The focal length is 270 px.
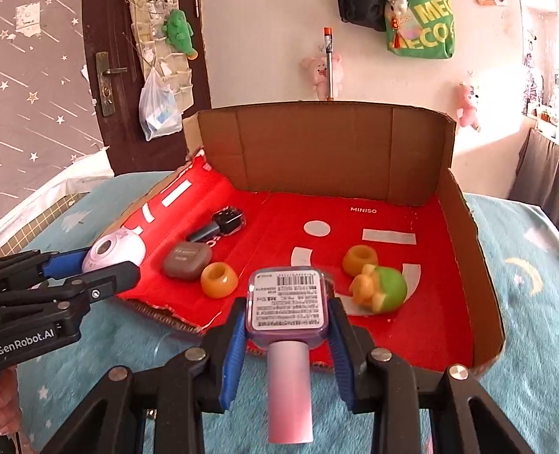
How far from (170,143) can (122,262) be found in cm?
118.3

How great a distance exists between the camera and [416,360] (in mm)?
165

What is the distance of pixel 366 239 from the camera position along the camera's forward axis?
0.975 feet

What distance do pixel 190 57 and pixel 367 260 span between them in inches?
51.83

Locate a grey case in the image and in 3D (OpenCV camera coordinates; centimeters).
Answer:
(187,260), at (-9.7, 3.5, 26.5)

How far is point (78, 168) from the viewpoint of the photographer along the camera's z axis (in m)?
0.65

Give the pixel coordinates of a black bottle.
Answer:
(218, 223)

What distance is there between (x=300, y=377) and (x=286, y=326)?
22 millimetres

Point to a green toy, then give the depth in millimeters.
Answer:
(381, 288), 194 millimeters

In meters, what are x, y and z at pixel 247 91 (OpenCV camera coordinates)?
(-0.183, -0.758, 1.337)

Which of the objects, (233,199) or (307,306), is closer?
(307,306)

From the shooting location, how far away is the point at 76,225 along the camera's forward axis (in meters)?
0.41

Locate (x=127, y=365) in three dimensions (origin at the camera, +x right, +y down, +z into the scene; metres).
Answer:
(-0.137, 0.122, 0.185)

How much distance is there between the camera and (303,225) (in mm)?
327

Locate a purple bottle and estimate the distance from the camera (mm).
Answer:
(287,305), 108 mm

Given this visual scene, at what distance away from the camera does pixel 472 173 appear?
1.18 m

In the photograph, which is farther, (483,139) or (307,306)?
(483,139)

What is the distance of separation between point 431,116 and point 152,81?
1074 mm

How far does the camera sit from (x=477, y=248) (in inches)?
6.42

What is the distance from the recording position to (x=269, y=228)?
327 millimetres

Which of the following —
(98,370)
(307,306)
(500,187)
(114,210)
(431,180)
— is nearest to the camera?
(307,306)
